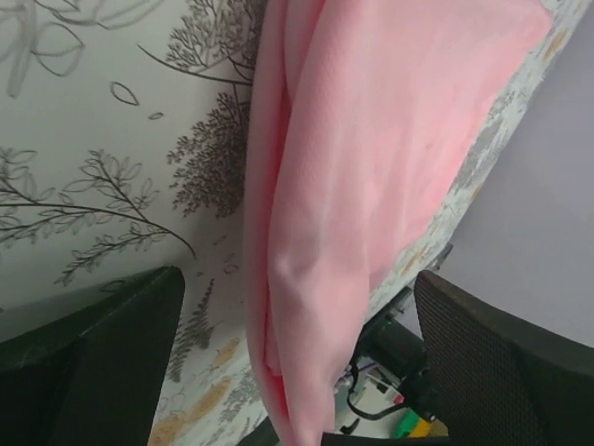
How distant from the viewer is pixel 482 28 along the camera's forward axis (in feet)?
0.68

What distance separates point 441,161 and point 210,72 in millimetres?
208

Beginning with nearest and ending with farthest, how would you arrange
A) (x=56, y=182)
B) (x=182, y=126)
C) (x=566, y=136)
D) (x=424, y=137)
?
(x=56, y=182)
(x=182, y=126)
(x=424, y=137)
(x=566, y=136)

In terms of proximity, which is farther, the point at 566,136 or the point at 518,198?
the point at 518,198

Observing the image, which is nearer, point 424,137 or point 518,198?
point 424,137

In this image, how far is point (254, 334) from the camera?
16.8 cm

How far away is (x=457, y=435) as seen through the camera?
0.11 m

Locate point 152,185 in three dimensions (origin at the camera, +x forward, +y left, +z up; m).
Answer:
(0.121, 0.039, 0.010)

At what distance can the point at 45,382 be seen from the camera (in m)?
0.07

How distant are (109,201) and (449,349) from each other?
93 mm

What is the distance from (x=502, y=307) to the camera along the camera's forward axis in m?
0.79

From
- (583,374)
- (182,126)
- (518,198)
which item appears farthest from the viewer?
(518,198)

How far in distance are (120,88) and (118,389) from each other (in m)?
0.07

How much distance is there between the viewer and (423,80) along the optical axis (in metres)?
0.19

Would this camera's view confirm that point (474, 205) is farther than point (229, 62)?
Yes

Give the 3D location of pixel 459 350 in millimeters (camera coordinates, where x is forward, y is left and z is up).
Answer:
(105, -39, -30)

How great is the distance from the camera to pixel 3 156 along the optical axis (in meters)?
0.09

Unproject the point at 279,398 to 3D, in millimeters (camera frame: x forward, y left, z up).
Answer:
(173, 7, -68)

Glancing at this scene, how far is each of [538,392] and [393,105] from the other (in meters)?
0.13

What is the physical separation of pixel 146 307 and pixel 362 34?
0.09 meters

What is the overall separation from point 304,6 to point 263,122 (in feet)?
0.11

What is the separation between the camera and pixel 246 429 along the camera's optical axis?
0.36 metres

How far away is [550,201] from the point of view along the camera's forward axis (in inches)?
27.08
